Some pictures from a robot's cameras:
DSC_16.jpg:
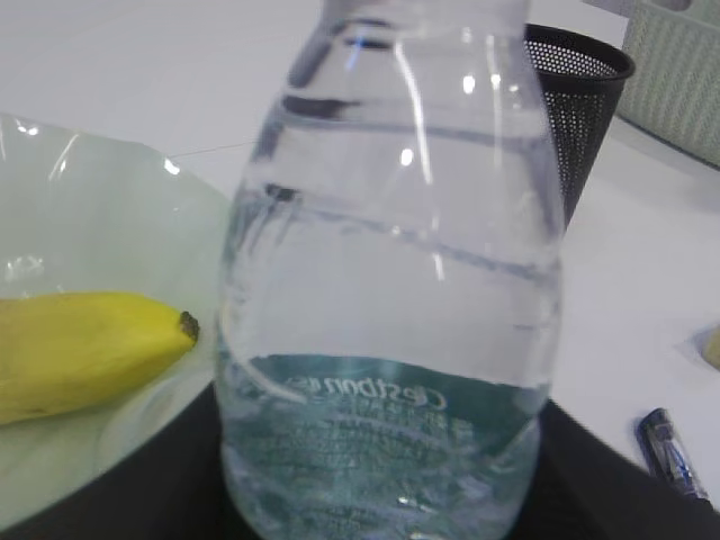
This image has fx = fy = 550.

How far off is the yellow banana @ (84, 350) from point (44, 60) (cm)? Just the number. 37.4
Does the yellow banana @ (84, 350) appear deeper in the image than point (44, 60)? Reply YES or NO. NO
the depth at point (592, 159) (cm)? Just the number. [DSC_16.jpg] 27.6
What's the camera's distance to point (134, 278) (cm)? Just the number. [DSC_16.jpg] 23.3
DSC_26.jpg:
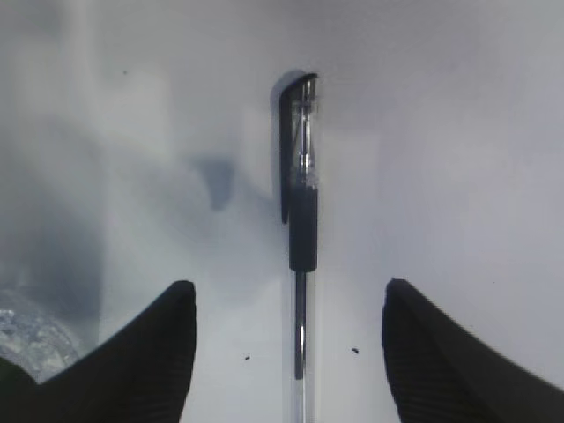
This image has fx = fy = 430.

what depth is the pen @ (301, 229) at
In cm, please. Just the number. 15.2
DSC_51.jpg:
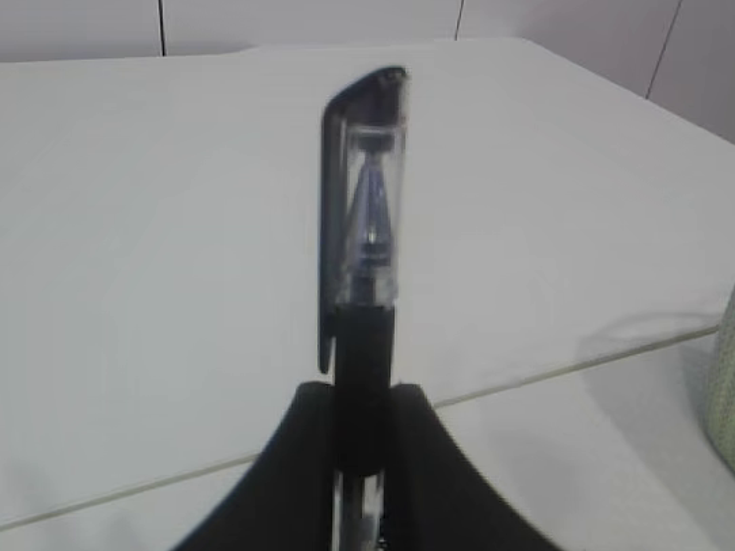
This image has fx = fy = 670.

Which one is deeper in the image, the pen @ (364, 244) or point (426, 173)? point (426, 173)
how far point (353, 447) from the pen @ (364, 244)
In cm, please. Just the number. 3.7
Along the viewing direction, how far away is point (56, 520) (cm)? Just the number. 27.9
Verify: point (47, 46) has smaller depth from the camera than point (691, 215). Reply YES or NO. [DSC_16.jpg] NO
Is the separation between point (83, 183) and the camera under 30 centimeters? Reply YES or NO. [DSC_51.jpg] NO
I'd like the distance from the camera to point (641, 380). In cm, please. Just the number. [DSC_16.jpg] 24.3
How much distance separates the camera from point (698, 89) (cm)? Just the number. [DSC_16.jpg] 41.8
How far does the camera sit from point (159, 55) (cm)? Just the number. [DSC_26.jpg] 14.1
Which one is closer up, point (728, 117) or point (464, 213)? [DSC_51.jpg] point (464, 213)
